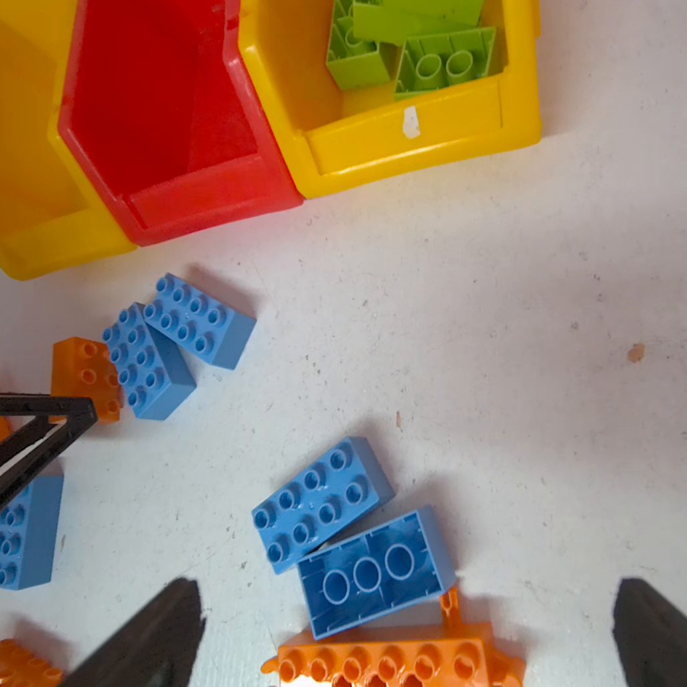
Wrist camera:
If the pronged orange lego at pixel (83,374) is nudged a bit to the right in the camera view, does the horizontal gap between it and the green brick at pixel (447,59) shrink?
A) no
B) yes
B
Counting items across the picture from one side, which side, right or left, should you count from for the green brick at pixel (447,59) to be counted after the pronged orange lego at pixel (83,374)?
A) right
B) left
B
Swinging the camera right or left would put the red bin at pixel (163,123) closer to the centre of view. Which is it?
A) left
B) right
A
